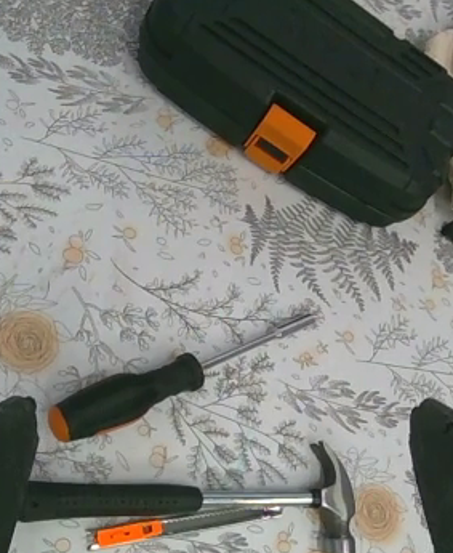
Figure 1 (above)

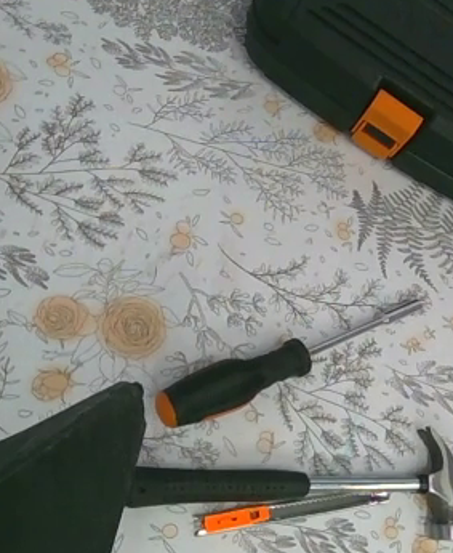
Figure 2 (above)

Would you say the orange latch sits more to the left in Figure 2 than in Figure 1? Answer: no
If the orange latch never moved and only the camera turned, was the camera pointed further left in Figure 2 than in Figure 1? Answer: yes
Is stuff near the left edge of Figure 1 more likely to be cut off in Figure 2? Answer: no
